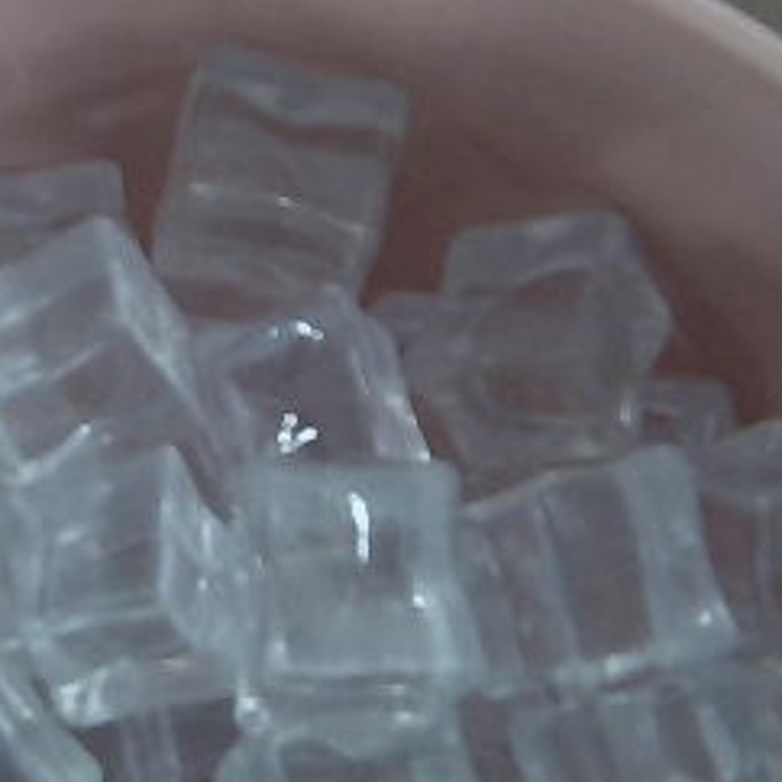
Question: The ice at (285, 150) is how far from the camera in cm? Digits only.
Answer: 17

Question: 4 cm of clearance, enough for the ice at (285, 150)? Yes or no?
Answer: yes

